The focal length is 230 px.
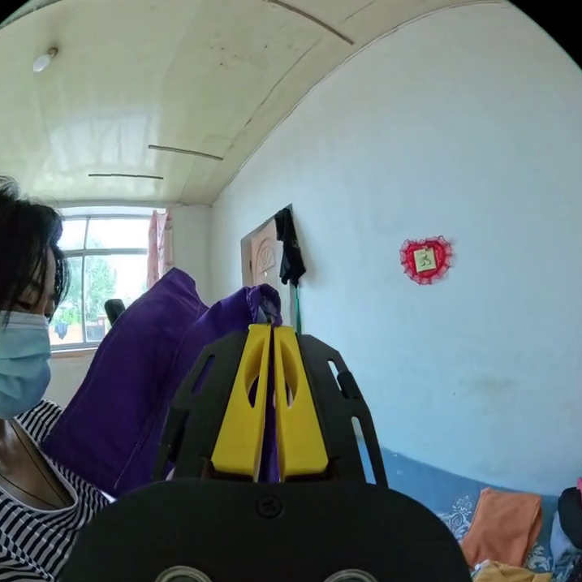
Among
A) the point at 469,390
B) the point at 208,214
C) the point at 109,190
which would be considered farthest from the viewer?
the point at 208,214

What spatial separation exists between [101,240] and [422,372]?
4.650 metres

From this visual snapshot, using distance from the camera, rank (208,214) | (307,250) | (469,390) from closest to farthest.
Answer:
(469,390) < (307,250) < (208,214)

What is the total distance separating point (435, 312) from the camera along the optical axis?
1.094 meters

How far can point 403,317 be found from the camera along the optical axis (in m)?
1.246

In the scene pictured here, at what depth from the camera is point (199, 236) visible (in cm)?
371.6

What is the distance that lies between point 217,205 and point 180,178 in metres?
0.775

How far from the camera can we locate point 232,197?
3118mm

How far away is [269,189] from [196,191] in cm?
178.2

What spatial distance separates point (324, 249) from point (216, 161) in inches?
85.98

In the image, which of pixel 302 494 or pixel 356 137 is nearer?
pixel 302 494

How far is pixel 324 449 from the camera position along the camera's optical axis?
0.057m

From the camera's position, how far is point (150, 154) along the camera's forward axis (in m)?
2.347

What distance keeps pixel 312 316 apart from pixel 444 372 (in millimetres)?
1094

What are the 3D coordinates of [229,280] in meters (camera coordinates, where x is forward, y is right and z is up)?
(3.172, -0.872, 0.164)

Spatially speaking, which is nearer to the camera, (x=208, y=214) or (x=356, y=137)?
(x=356, y=137)

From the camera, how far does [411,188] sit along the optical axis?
3.896 feet

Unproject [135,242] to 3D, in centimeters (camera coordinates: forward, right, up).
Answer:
(341.8, -267.2, 95.4)

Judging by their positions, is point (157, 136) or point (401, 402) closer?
point (401, 402)

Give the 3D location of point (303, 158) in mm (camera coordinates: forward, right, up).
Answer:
(1920, 127, 1203)

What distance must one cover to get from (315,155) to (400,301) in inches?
54.45

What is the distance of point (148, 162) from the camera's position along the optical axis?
2.482m

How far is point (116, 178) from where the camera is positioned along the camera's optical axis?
257.8 centimetres
